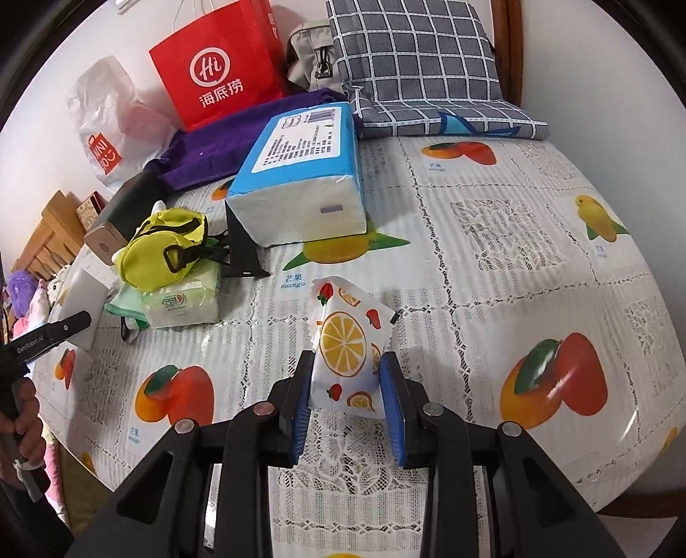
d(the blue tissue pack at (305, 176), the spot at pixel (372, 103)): 0.241 meters
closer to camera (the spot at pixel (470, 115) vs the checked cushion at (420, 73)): The spot at pixel (470, 115)
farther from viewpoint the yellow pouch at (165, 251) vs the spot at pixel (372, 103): The spot at pixel (372, 103)
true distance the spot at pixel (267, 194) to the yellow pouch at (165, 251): 0.079 meters
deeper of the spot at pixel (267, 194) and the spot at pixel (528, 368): The spot at pixel (267, 194)
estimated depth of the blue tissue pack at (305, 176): 0.150 meters
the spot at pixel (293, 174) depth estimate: 0.153 meters
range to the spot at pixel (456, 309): 0.144 meters
